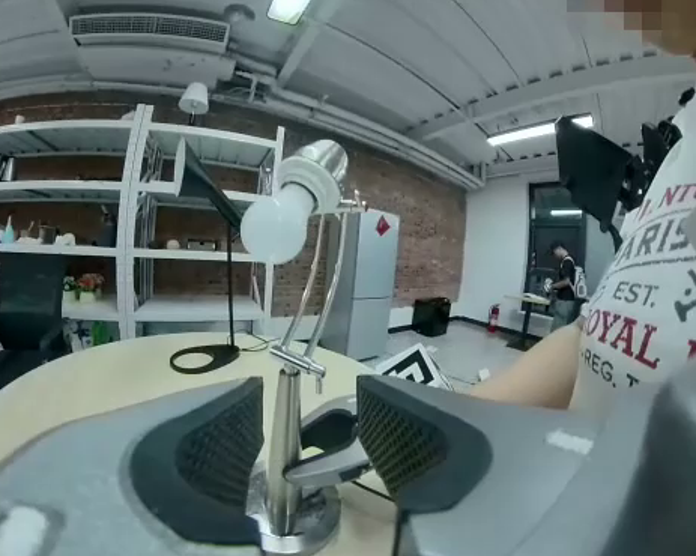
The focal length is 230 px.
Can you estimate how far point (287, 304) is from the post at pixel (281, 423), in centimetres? 222.2 centimetres
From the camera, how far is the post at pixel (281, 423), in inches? 7.4 inches
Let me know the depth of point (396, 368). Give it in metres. 0.239 metres
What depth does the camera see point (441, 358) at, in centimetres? 253.3 centimetres
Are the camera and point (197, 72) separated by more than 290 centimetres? No
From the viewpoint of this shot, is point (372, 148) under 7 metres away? Yes
